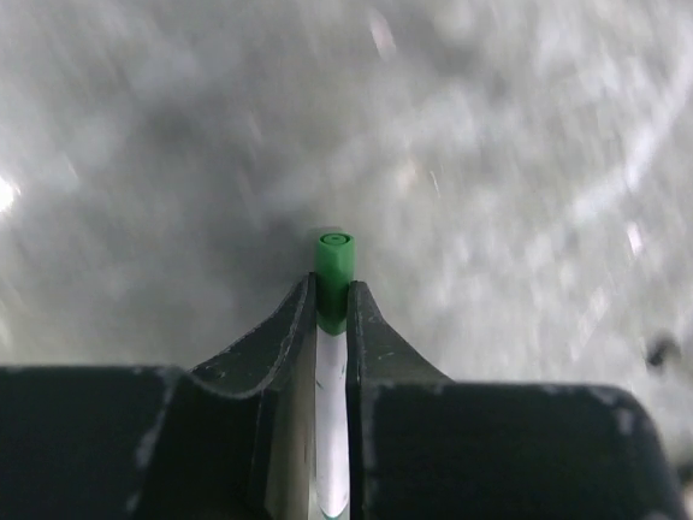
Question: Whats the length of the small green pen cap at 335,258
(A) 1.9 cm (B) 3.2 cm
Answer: B

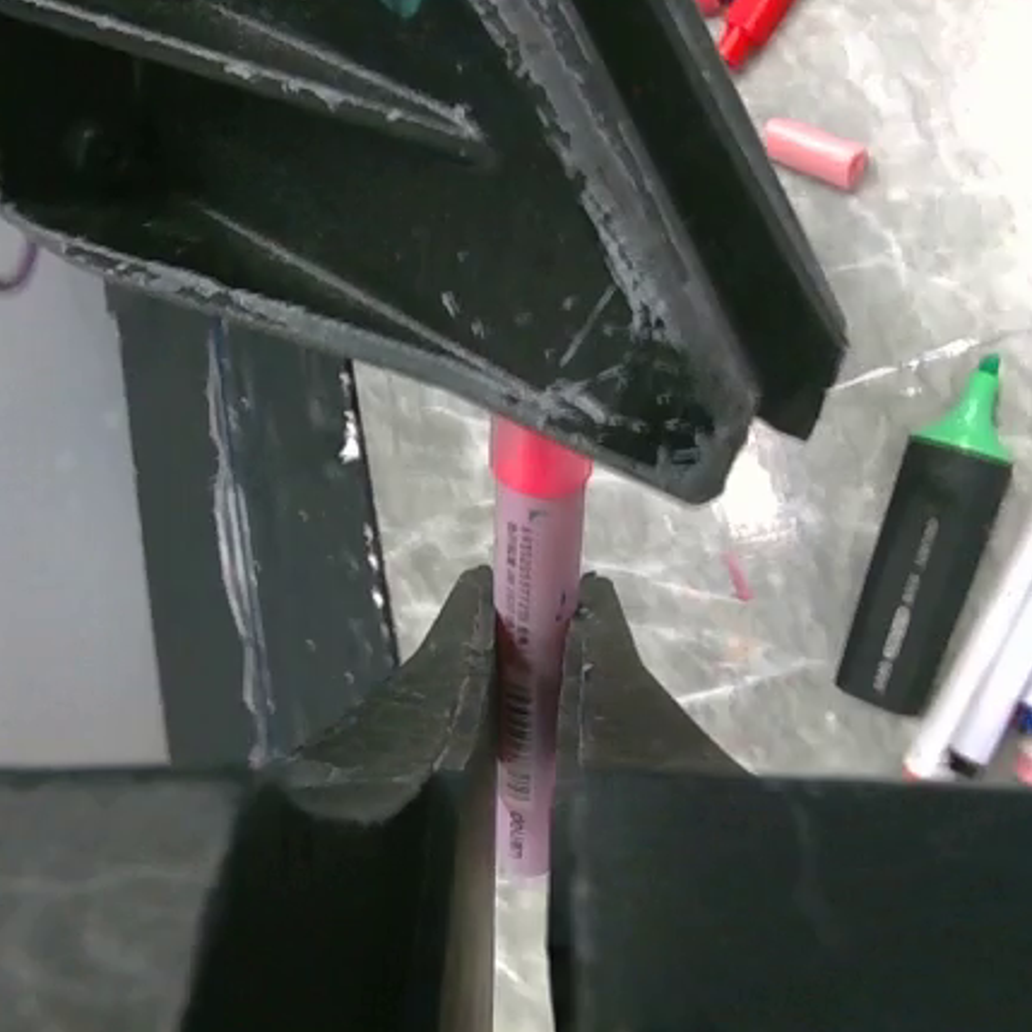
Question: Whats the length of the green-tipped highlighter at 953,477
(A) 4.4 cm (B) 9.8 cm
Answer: B

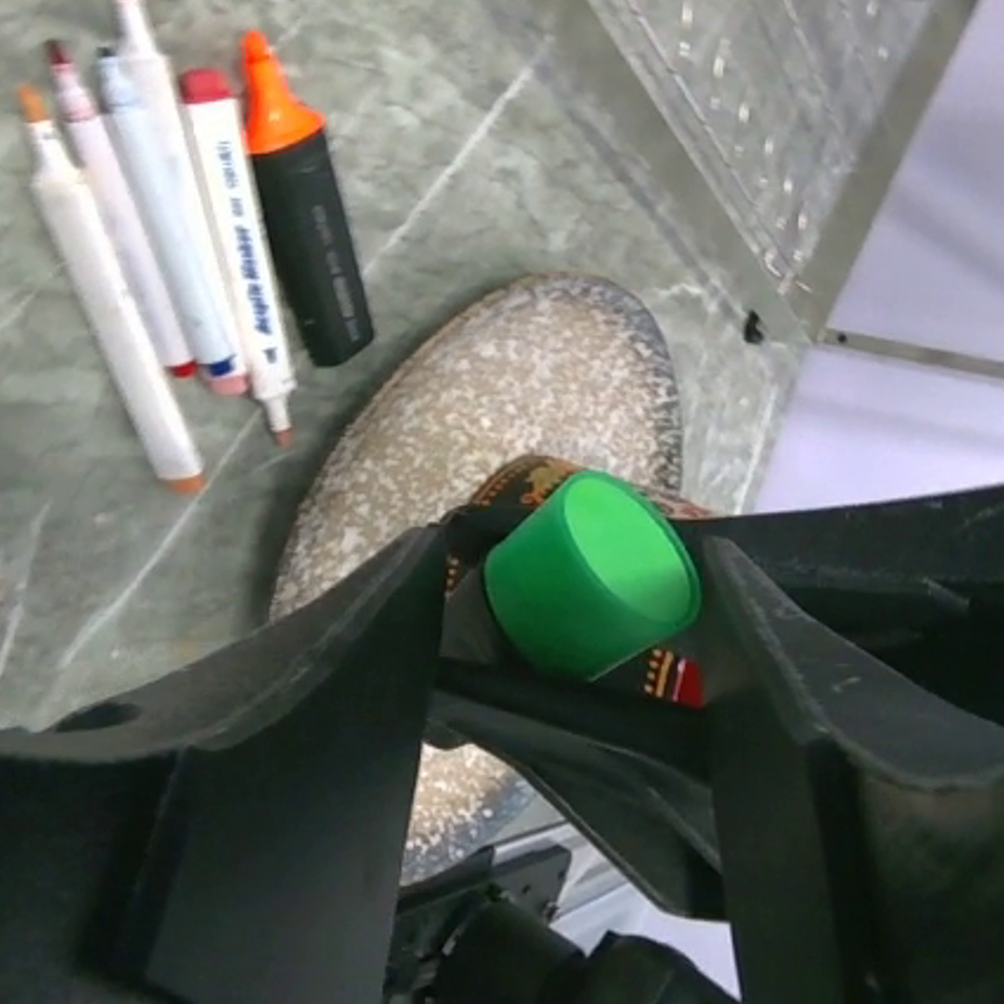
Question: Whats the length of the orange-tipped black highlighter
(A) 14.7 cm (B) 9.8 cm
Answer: B

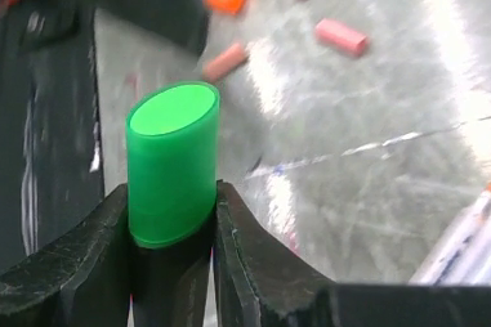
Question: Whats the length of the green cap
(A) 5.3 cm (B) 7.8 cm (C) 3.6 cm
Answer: C

